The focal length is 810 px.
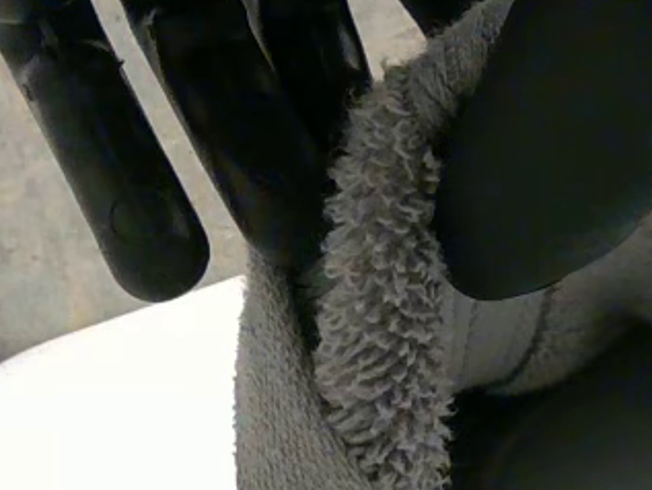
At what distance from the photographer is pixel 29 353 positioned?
0.650 metres

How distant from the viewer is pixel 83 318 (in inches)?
26.67

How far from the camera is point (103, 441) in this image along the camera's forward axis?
0.447 metres

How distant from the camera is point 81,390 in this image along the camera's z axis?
548mm

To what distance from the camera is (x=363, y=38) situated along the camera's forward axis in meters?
0.648

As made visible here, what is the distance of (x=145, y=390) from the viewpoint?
50.7cm

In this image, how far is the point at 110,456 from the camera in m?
0.424

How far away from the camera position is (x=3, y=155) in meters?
0.649
